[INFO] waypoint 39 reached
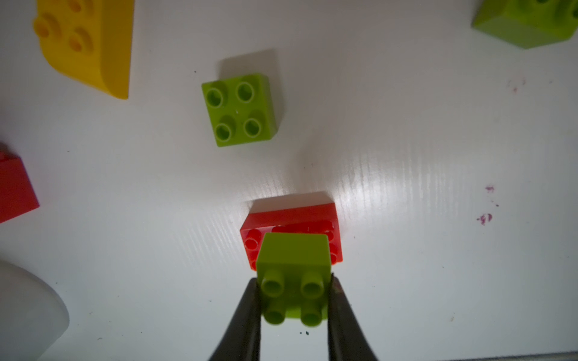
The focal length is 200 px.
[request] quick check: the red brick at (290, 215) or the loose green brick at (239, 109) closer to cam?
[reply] The loose green brick.
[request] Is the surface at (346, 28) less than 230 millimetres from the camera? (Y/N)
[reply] Y.
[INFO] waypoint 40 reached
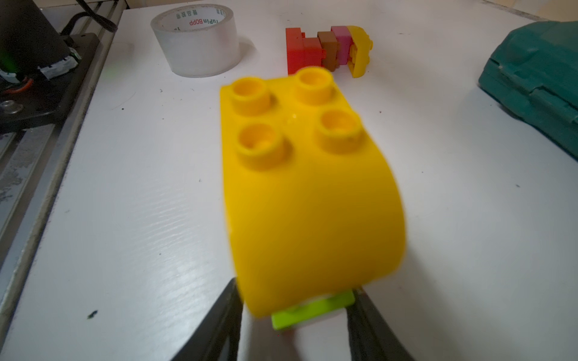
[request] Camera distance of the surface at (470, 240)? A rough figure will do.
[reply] 126 millimetres.
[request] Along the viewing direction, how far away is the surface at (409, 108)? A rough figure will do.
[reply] 204 millimetres.
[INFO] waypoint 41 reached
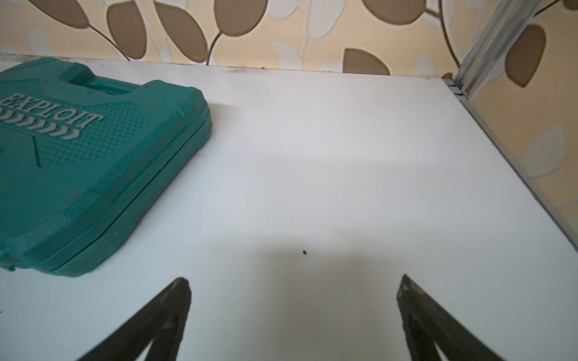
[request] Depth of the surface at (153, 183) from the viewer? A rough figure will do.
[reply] 182 millimetres.
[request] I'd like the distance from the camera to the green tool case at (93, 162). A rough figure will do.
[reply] 159 millimetres.
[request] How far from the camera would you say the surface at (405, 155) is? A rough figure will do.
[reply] 254 millimetres.
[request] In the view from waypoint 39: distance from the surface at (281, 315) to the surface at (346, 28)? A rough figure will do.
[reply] 138 millimetres.
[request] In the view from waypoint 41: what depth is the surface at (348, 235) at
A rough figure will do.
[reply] 186 millimetres.
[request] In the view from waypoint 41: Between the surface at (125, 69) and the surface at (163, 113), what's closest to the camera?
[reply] The surface at (163, 113).
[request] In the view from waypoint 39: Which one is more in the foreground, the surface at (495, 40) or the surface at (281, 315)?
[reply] The surface at (281, 315).
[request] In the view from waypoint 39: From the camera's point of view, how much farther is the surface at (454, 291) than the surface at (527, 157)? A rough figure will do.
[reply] 33 millimetres.
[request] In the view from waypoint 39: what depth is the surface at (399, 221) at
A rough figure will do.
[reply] 143 millimetres.
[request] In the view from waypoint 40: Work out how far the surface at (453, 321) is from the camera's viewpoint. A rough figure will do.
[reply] 102 millimetres.
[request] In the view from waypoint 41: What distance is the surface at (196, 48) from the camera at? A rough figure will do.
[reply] 397 millimetres.
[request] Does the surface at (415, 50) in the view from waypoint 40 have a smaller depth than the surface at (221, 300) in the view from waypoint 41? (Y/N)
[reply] N.
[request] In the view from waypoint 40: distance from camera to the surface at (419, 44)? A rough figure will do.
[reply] 293 millimetres.
